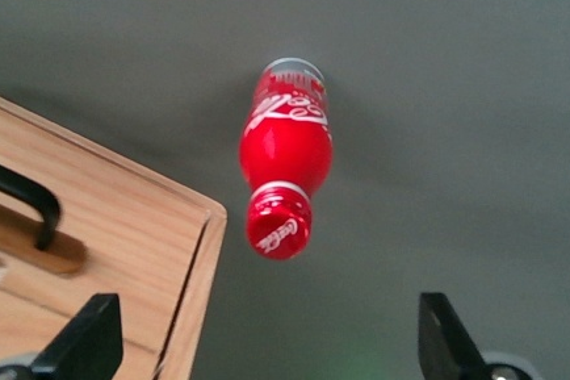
### How far forward along the gripper's pointing direction does the bottle at <285, 141> sit relative to the gripper's fingertips in inches?
4.3

### To aim the TCP right at the bottle at <285, 141>, is that up or down in the image?
up

